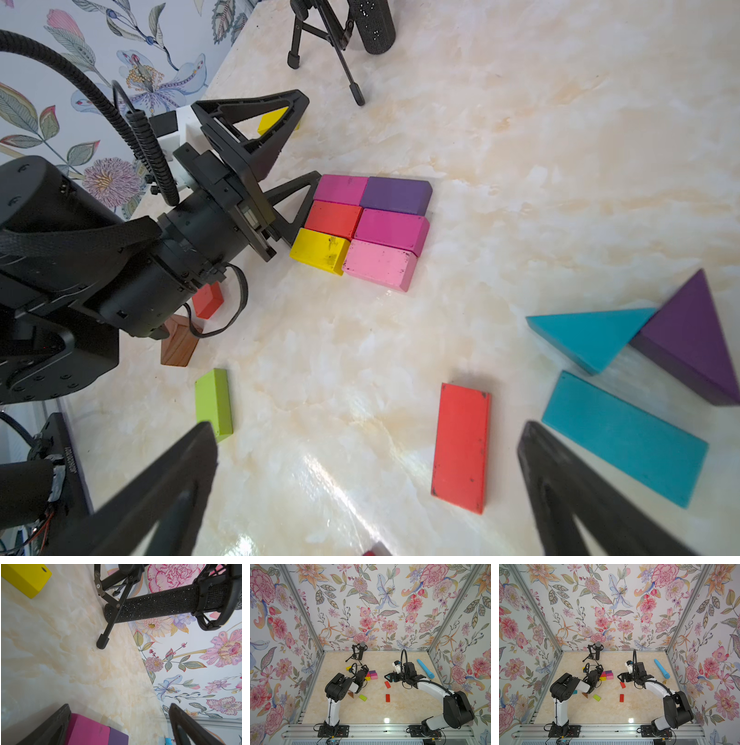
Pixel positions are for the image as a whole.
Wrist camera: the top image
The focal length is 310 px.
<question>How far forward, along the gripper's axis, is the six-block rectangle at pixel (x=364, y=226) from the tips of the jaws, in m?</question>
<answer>roughly 0.200 m</answer>
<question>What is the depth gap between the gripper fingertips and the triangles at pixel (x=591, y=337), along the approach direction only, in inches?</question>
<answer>roughly 2.7 in</answer>
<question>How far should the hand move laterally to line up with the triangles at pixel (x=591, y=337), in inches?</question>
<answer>right by 4.6 in</answer>
